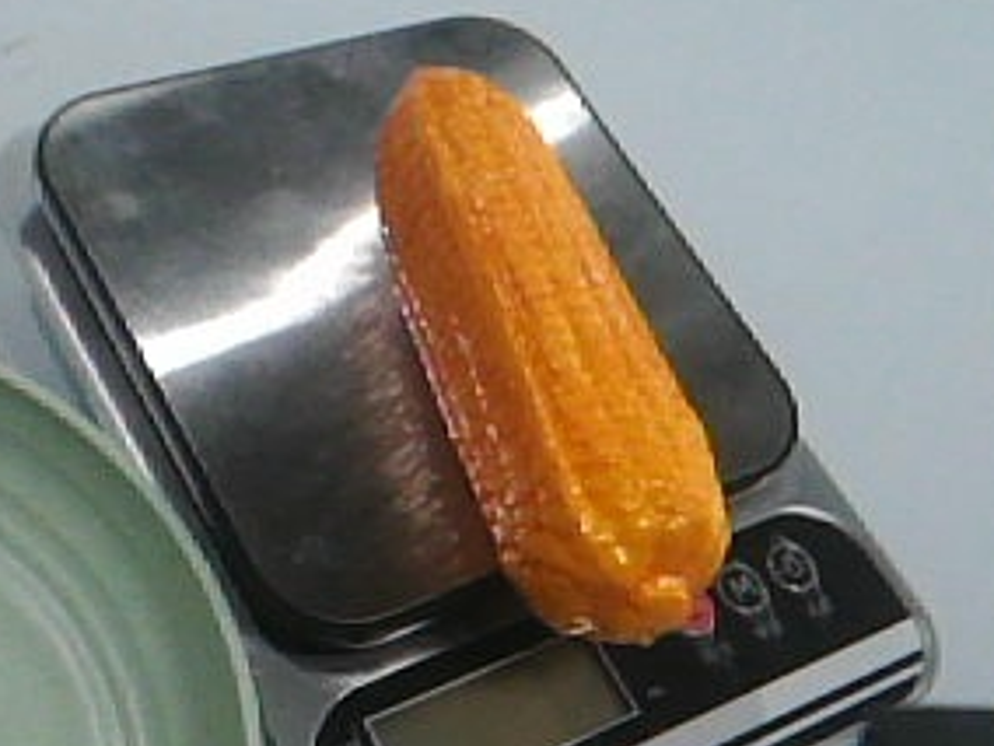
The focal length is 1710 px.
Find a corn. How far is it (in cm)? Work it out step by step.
Location: (582, 443)
Edges: (439, 395), (641, 315)
Size in the image = sqrt((641 - 439)^2 + (395 - 315)^2) = 217 px
True size: about 4.3 cm
Depth = focal length * true size / size in the image = 1710 * 4.3 / 217 = 33.9 cm
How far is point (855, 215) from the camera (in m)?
0.489
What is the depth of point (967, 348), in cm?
47.0
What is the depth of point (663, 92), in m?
0.499
